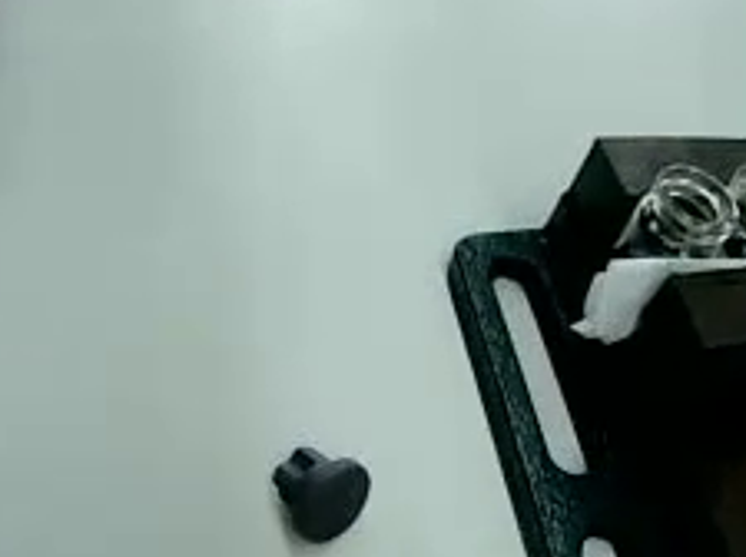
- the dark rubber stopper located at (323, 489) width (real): 0.7 inches
